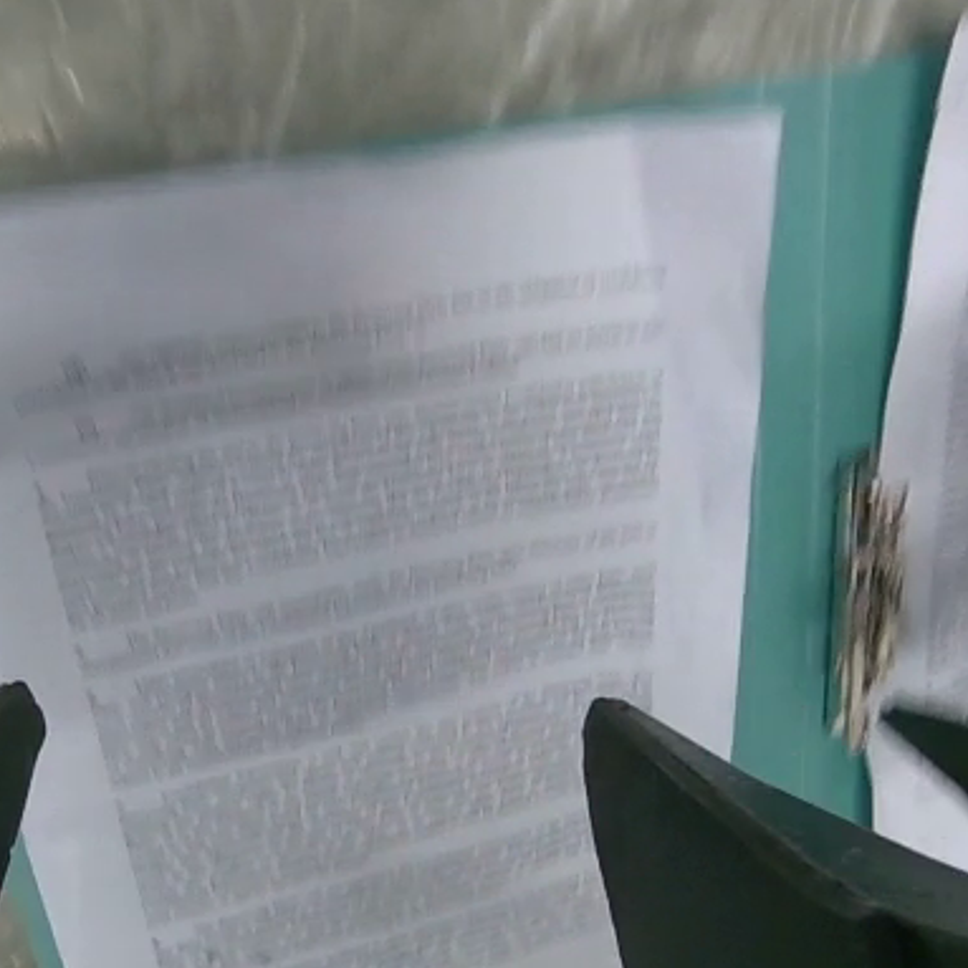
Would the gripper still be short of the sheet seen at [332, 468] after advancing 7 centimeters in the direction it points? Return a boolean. True
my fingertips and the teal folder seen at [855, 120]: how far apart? Approximately 22.8 centimeters.
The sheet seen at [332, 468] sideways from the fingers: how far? 0.2 centimeters to the right.
